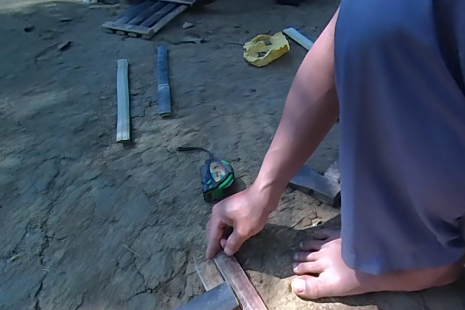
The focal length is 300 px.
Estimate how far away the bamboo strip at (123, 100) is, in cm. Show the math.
Endpoints: (123, 58), (123, 141)
Actual size ~ 22.0 cm
Apparent size = 141 - 58 = 83 px
Distance = focal length * actual size / apparent size = 300 * 22.0 / 83 = 79.5 cm
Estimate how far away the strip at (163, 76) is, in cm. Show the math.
Endpoints: (161, 44), (165, 117)
Actual size ~ 20.3 cm
Apparent size = sqrt((165 - 161)**2 + (117 - 44)**2) = 73 px
Distance = focal length * actual size / apparent size = 300 * 20.3 / 73 = 83.4 cm
